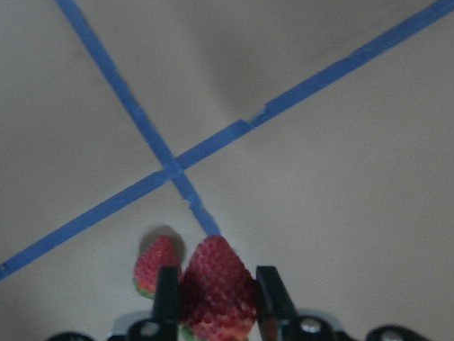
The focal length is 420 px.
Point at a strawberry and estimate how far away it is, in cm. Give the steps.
Location: (159, 255)
Endpoints: (134, 282), (175, 253)
Size in the image = √((175 - 134)² + (282 - 253)²) = 50 px
True size ≈ 3.0 cm
Depth = focal length · true size / size in the image = 420 · 3.0 / 50 = 25.2 cm
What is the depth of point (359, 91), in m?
0.248
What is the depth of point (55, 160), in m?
0.268
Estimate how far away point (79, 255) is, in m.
0.280
